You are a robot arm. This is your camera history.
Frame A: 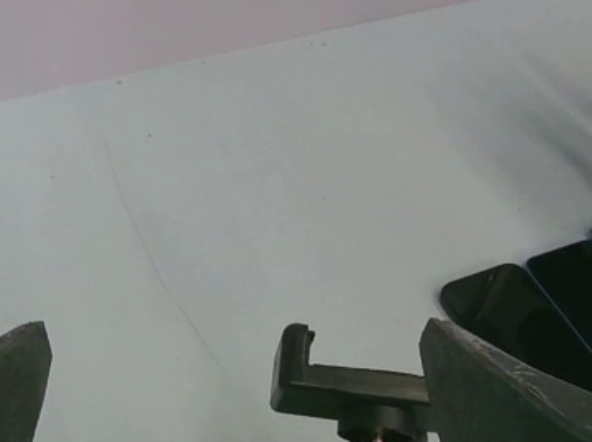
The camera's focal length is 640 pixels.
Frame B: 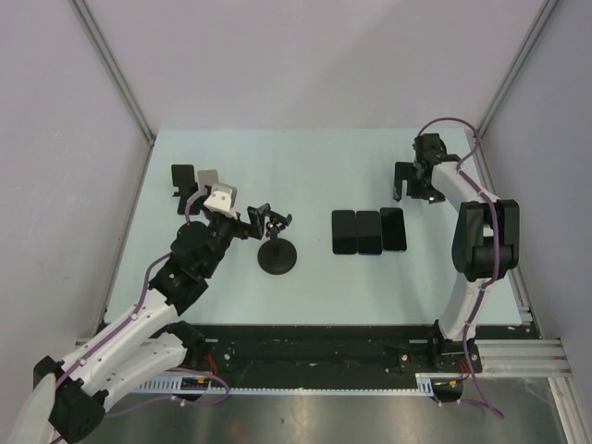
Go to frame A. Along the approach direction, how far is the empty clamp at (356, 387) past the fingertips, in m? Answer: 0.018 m
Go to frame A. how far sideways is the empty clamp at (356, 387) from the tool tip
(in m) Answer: right by 0.040 m
